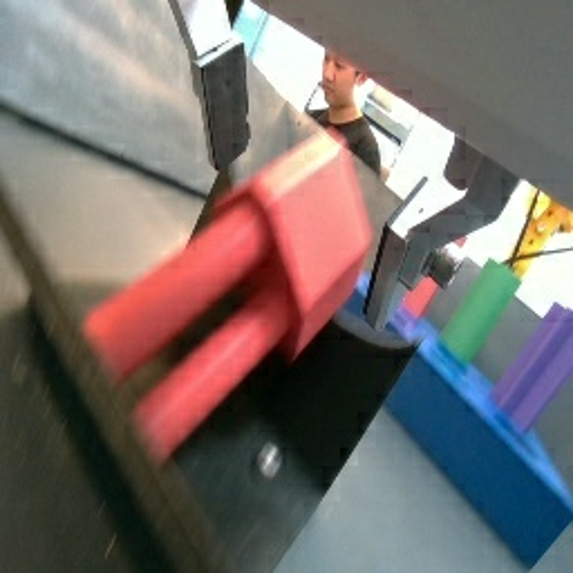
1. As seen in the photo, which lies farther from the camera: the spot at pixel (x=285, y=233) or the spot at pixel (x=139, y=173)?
the spot at pixel (x=139, y=173)
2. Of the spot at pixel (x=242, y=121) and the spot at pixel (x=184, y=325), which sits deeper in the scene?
the spot at pixel (x=242, y=121)
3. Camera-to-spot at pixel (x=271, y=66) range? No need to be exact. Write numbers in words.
three hundred forty centimetres
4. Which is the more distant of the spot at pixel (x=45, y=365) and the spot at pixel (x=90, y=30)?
the spot at pixel (x=90, y=30)
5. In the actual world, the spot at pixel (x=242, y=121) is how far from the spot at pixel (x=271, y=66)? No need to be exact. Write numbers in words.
three hundred fifty-nine centimetres
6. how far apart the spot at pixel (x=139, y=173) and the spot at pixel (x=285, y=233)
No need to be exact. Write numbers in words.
twenty-seven centimetres
